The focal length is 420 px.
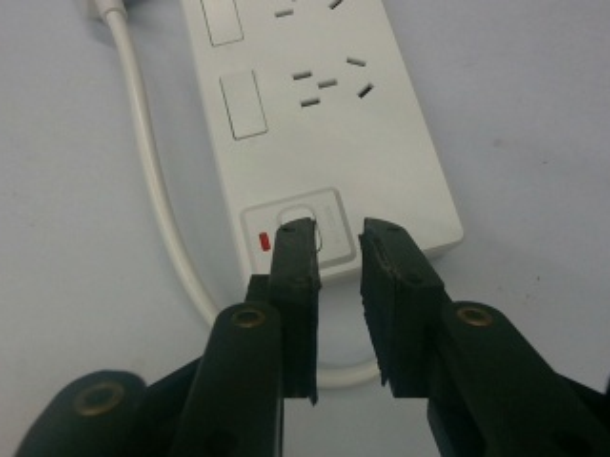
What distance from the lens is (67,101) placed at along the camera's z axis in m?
0.193

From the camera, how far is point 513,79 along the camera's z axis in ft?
0.639

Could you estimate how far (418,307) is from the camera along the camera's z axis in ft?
0.250

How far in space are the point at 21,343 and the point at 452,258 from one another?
0.182 m

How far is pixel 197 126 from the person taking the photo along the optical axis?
0.621ft

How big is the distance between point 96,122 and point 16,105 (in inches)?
1.58

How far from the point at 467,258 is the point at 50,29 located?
0.225 meters

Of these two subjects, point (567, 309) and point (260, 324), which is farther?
point (567, 309)

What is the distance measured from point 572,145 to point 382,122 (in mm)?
95

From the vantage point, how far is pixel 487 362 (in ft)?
0.203

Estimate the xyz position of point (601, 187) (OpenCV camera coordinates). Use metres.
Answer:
(0.132, -0.018, 0.184)

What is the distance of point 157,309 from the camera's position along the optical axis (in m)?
0.171

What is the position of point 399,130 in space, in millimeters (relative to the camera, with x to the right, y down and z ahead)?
(37, -38, 162)

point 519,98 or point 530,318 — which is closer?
point 530,318

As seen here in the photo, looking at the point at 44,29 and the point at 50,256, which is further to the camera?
the point at 44,29

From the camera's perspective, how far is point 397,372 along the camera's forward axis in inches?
3.12

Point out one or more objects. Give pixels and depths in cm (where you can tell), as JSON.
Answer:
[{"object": "cable", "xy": [157, 200]}, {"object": "square switch panel", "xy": [334, 225], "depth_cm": 15.3}, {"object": "power strip", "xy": [319, 124], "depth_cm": 16.3}]

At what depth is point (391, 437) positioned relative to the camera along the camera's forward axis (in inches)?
6.34
